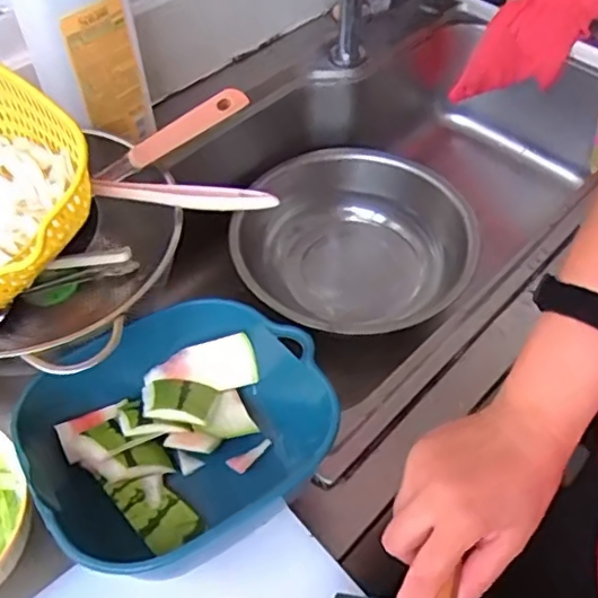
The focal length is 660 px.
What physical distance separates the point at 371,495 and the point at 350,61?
0.624 metres

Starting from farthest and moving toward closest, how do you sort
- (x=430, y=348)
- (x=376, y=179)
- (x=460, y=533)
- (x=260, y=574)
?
(x=376, y=179) → (x=430, y=348) → (x=260, y=574) → (x=460, y=533)

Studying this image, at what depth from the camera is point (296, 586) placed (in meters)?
0.487

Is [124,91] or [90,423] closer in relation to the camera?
[90,423]

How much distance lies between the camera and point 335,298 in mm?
1030

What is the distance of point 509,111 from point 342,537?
0.755 meters

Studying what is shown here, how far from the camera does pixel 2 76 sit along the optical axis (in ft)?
1.770

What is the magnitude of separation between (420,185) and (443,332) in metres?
0.316

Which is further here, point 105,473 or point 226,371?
point 226,371

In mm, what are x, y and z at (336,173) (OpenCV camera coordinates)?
(54, -180, 955)

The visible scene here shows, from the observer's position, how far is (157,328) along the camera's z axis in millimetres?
559

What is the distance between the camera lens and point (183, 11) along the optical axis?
2.592ft

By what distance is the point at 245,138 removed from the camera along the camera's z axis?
88.7cm

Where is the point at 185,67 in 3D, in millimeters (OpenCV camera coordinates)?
(-145, -296, 848)

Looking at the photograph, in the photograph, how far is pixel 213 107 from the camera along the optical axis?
2.087ft

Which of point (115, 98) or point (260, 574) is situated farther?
point (115, 98)

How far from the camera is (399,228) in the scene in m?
0.901

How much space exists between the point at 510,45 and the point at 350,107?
246 millimetres

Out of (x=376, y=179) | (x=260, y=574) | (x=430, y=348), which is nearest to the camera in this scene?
(x=260, y=574)

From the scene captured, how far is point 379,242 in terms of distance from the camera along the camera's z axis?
104.1 centimetres

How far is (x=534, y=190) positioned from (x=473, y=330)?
0.502 metres

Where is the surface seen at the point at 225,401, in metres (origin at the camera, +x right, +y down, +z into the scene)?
(-0.063, 0.087, 0.562)

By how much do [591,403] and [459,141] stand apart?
76.4 cm
